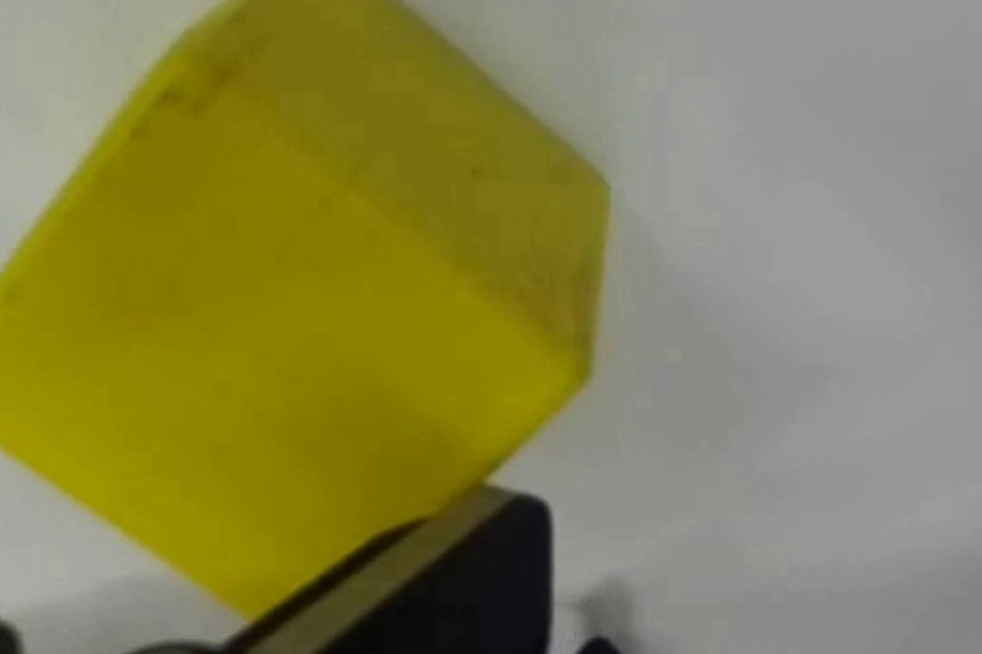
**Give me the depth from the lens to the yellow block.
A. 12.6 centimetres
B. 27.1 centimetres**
A

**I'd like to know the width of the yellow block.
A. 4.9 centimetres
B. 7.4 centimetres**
A

